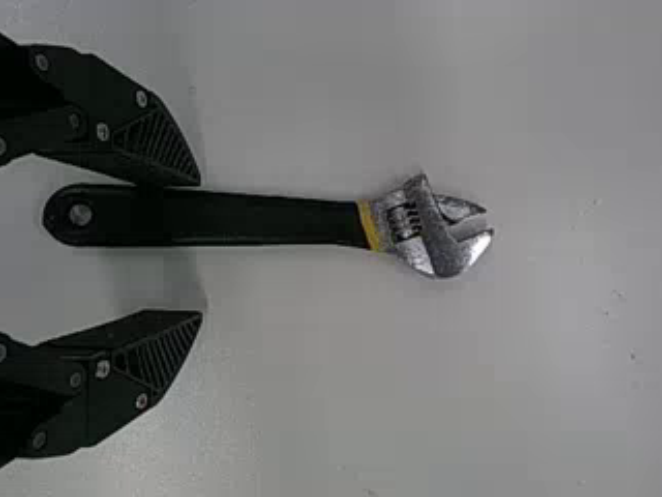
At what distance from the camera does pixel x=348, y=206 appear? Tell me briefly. In camera coordinates, pixel x=348, y=206 has a depth of 20.2 centimeters.
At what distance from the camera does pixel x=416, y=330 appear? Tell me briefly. In camera coordinates, pixel x=416, y=330 has a depth of 21.4 centimeters.
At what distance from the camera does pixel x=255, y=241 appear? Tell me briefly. In camera coordinates, pixel x=255, y=241 has a depth of 19.3 centimeters.
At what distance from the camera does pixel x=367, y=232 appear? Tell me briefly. In camera coordinates, pixel x=367, y=232 has a depth of 20.3 centimeters.
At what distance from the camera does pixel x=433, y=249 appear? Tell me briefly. In camera coordinates, pixel x=433, y=249 has a depth of 20.4 centimeters.
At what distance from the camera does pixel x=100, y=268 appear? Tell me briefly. In camera coordinates, pixel x=100, y=268 has a depth of 18.5 centimeters.
